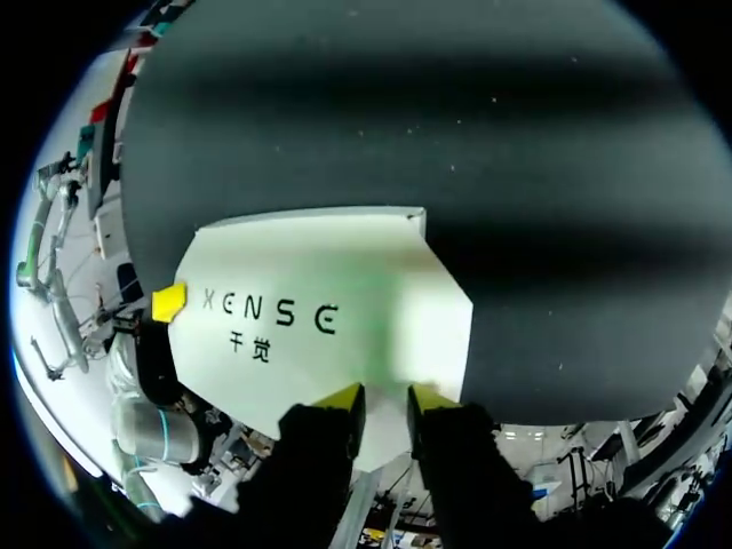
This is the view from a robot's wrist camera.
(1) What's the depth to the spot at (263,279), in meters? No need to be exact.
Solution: approximately 0.14 meters
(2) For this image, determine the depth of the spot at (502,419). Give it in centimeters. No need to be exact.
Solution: approximately 21 centimeters
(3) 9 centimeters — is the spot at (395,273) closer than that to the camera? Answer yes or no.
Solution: no
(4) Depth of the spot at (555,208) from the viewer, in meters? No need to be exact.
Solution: approximately 0.12 meters
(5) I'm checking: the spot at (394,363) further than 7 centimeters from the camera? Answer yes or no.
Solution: yes
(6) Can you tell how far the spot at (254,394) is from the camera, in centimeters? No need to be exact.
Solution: approximately 13 centimeters
